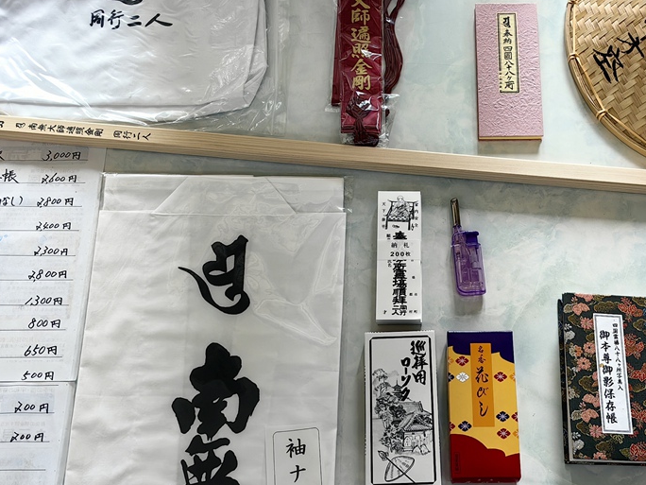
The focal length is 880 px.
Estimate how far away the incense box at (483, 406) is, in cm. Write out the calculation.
Endpoints: (480, 332), (486, 481)
Actual size ≈ 15.7 cm
Size in pixels = √((486 − 480)² + (481 − 332)²) = 149 px
Depth = focal length × actual size / size in pixels = 880 × 15.7 / 149 = 92.7 cm
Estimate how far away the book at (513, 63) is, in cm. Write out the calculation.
Endpoints: (506, 3), (510, 139)
Actual size ≈ 16.7 cm
Size in pixels = √((510 − 506)² + (139 − 3)²) = 136 px
Depth = focal length × actual size / size in pixels = 880 × 16.7 / 136 = 108.1 cm
